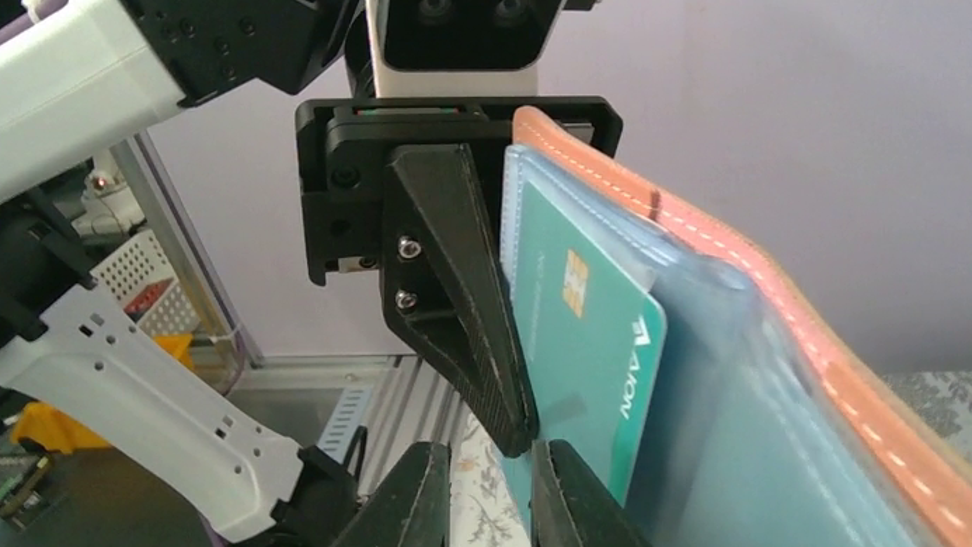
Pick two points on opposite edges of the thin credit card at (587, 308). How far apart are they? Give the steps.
Physical size ≈ 5.1 cm
Opposite edges: (565, 204), (627, 490)
Size in the image = √((627 - 565)² + (490 - 204)²) = 293 px
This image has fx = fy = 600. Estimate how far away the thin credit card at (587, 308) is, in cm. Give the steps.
Depth = focal length × physical size / size in the image = 600 × 5.1 / 293 = 10.4 cm
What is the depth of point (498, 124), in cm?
17.0
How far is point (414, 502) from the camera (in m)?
0.07
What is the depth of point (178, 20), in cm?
22.5
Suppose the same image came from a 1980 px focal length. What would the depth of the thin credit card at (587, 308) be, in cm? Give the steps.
Depth = focal length × physical size / size in the image = 1980 × 5.1 / 293 = 34.5 cm
